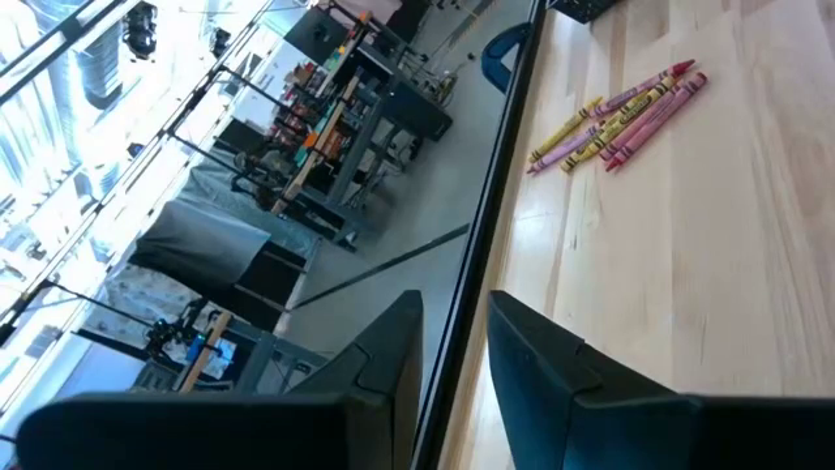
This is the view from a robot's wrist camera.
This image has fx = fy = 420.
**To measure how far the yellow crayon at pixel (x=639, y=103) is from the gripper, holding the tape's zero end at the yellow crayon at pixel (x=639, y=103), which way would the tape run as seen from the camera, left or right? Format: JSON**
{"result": "left"}

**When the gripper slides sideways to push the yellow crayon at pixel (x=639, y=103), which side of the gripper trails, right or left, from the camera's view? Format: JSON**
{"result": "left"}

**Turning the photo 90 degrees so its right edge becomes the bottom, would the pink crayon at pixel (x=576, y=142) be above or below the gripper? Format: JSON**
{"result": "below"}

